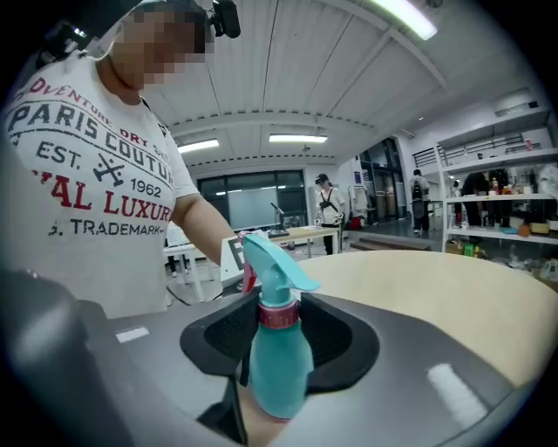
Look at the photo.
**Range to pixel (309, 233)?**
1.55 m

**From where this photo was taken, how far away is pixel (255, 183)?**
4.17 m

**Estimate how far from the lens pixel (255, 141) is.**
2.82 m

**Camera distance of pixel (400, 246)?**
2.16 m

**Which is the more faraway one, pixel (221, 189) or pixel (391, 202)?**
pixel (391, 202)

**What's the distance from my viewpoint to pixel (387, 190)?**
4.68 m

